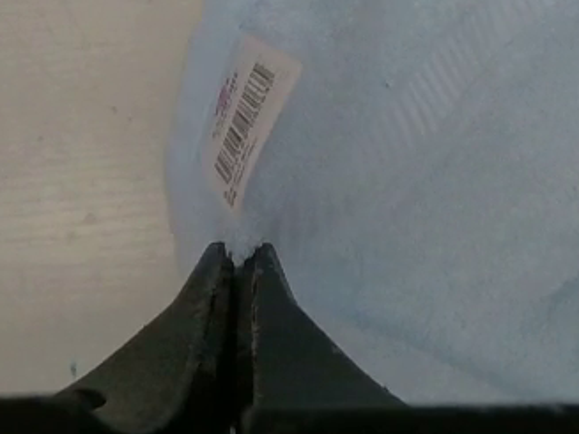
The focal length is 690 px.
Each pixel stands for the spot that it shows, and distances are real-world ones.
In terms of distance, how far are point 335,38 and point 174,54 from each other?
0.212ft

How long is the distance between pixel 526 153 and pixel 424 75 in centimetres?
4.8

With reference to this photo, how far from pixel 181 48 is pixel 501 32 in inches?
4.90

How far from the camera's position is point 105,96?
10.66 inches

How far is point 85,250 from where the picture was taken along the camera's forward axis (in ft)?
0.878

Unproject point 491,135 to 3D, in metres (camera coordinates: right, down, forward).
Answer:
(0.075, -0.030, 0.256)

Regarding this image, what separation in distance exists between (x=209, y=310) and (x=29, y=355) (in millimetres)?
187

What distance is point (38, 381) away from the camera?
266 mm

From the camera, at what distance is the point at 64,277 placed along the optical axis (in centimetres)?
26.7

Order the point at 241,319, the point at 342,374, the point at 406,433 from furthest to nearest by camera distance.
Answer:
the point at 241,319 → the point at 342,374 → the point at 406,433

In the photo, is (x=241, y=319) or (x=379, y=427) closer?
(x=379, y=427)

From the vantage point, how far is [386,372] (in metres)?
0.257

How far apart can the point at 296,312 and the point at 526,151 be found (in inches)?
7.00

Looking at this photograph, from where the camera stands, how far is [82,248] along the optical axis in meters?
0.268

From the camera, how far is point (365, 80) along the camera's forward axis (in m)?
0.258

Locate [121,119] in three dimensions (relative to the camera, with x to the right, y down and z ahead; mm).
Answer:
(-66, -39, 270)

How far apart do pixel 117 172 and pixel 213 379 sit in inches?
7.83

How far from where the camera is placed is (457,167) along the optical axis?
25.6 cm

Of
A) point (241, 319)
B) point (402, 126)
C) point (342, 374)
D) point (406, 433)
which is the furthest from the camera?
point (402, 126)

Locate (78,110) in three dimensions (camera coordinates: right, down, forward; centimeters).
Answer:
(-8.4, -4.2, 27.1)

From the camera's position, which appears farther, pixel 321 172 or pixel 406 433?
pixel 321 172

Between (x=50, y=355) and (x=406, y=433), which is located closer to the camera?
(x=406, y=433)

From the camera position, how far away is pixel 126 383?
80 mm
